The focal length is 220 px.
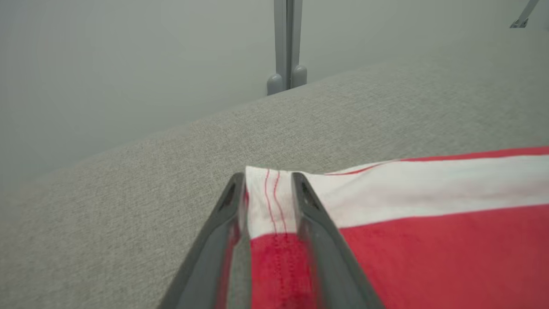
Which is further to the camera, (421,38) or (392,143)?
(421,38)

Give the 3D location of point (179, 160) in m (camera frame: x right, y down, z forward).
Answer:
(-0.074, 0.005, 0.167)

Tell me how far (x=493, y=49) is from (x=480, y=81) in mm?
167

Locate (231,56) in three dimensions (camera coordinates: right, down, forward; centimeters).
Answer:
(-8.8, -20.1, 44.6)

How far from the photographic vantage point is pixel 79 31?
0.312m

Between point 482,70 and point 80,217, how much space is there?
1.416 ft

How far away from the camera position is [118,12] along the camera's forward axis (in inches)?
12.65

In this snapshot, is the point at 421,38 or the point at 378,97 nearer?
the point at 378,97

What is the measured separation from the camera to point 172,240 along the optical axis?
0.117 meters

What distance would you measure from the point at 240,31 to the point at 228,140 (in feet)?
1.099

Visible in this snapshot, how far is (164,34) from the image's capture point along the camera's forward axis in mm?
368

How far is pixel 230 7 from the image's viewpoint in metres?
0.389

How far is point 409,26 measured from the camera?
2.017ft

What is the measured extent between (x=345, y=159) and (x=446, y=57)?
0.926 feet

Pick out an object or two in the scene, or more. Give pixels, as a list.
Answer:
- white hem [267, 197]

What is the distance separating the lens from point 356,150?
15.9 cm

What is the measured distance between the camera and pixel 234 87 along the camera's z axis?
49.5cm
